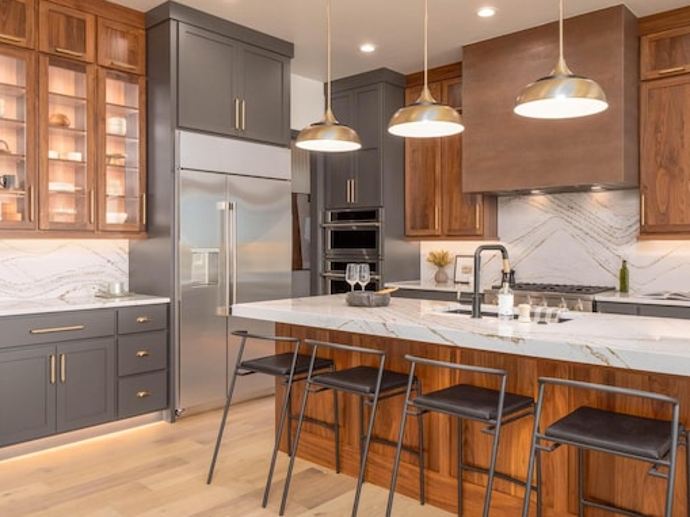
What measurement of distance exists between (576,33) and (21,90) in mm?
3909

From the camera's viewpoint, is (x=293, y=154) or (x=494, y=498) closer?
(x=494, y=498)

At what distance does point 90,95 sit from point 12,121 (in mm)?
537

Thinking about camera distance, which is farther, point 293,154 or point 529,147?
point 293,154

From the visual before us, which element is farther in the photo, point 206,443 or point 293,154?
point 293,154

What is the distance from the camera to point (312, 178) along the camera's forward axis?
6.14 meters

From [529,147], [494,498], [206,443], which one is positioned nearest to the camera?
[494,498]

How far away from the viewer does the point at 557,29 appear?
4381 millimetres

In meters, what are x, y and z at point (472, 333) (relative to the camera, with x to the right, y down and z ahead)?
(0.50, 0.29, 2.24)

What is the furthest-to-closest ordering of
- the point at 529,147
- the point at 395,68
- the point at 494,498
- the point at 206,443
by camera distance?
the point at 395,68 > the point at 529,147 > the point at 206,443 > the point at 494,498

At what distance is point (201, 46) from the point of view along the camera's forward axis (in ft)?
14.5

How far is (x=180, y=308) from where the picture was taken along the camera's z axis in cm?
429

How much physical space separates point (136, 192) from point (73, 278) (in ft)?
2.57

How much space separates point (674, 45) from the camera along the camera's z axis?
4.09m

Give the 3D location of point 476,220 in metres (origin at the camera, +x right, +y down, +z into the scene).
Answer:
(1.21, -0.35, 5.27)

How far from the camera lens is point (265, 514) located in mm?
2757

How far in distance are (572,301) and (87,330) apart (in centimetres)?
338

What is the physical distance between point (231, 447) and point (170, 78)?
2609 millimetres

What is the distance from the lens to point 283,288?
496 cm

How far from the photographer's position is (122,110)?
4382 mm

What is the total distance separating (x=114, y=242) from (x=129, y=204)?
380mm

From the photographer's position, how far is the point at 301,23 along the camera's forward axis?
4.59 metres

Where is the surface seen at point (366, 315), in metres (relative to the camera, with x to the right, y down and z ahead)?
(0.10, 0.27, 2.74)
